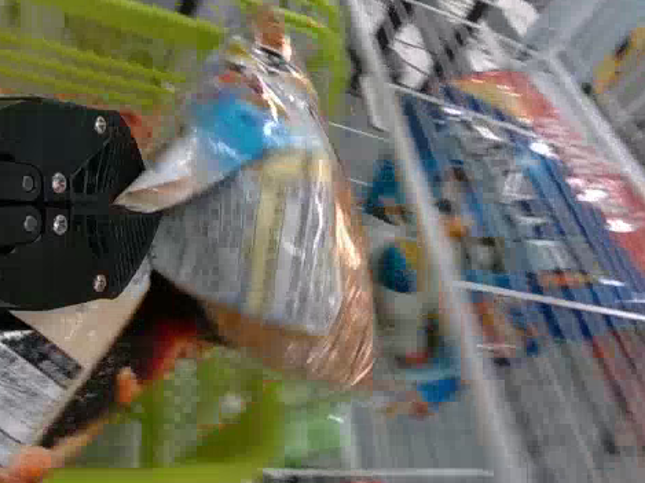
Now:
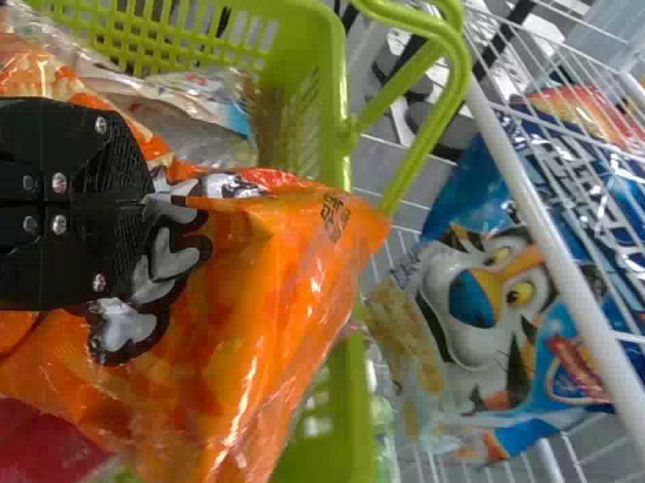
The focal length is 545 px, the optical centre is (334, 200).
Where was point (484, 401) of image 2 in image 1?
[407, 359]
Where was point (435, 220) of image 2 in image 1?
[375, 197]
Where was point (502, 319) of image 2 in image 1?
[424, 285]
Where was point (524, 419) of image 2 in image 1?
[440, 374]
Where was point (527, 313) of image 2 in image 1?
hidden
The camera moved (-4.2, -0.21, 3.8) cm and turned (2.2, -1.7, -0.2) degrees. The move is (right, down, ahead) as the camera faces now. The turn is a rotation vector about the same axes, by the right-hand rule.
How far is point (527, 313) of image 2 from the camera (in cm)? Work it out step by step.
Same point in image 1: hidden, so can't triangulate
Depth ≈ 41.2 cm
